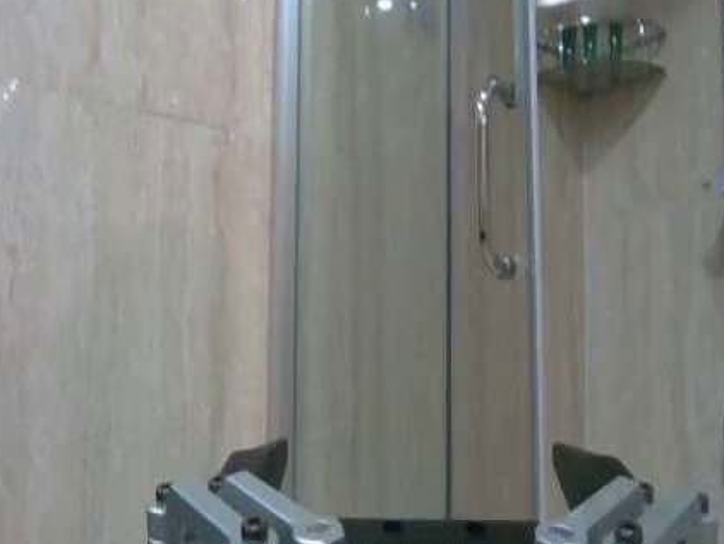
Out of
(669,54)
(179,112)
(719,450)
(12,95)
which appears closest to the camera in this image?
(12,95)

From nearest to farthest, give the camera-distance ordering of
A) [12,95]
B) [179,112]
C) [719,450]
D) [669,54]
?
1. [12,95]
2. [179,112]
3. [719,450]
4. [669,54]

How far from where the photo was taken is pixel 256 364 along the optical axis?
871 mm

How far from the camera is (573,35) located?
4.137 ft

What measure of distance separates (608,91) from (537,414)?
3.186 ft

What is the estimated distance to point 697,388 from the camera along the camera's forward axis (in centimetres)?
110.1

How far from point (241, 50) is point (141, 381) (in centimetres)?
39.5

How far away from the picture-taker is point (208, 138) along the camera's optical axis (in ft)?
2.777

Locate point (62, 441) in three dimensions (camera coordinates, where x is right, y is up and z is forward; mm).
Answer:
(-376, -161, 735)

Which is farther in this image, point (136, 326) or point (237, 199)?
point (237, 199)

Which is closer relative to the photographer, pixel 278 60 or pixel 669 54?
pixel 278 60

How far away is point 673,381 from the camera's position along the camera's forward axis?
1.137m

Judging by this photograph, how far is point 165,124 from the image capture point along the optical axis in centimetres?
81.5

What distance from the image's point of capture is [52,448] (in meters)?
0.729

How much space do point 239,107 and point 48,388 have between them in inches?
15.34

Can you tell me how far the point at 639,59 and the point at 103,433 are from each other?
118.8 cm

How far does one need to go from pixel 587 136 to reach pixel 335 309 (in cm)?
80.7

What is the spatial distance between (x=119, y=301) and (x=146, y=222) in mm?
88

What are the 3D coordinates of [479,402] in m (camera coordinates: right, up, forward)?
(0.124, -0.102, 0.578)

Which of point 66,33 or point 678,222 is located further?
point 678,222

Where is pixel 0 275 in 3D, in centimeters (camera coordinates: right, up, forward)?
(-43.5, -0.3, 70.8)

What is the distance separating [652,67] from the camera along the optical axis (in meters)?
1.227

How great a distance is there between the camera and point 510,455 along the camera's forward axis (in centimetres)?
55.8
